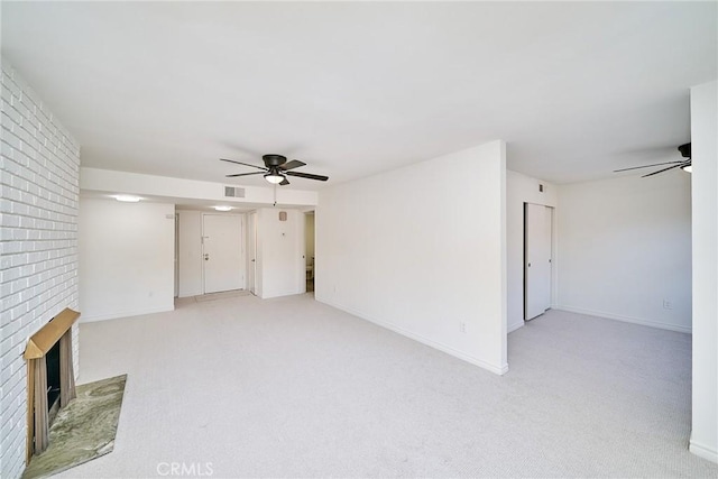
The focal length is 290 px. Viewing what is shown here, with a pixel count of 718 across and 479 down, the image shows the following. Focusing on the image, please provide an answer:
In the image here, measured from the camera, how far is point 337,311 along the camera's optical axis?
536cm

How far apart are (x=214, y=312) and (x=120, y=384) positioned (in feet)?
8.45

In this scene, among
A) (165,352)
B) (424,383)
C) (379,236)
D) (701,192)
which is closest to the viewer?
(701,192)

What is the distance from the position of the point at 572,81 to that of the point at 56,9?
9.00 ft

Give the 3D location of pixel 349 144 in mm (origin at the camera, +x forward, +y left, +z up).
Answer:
(3066, 102, 1023)

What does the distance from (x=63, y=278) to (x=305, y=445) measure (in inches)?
100

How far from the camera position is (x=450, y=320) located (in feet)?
11.4

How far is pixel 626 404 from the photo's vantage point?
2.42 meters

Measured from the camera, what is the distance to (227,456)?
1860 millimetres

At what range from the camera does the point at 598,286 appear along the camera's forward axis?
5027 mm

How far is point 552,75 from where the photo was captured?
69.2 inches

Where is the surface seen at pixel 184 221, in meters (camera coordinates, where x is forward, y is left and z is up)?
(6.73, 4.11, 0.42)

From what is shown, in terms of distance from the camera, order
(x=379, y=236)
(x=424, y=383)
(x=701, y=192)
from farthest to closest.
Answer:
(x=379, y=236) → (x=424, y=383) → (x=701, y=192)

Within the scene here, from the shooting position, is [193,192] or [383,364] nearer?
[383,364]

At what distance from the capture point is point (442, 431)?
2.10 m

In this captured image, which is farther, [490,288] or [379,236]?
[379,236]

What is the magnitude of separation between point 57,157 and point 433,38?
120 inches

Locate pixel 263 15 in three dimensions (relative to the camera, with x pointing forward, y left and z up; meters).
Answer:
(1.27, 0.43, 1.00)

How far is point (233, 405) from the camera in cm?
241

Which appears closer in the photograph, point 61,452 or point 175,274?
point 61,452

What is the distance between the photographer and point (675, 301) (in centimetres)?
427

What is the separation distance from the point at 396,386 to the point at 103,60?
3201mm

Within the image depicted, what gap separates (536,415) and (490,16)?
2.72 m
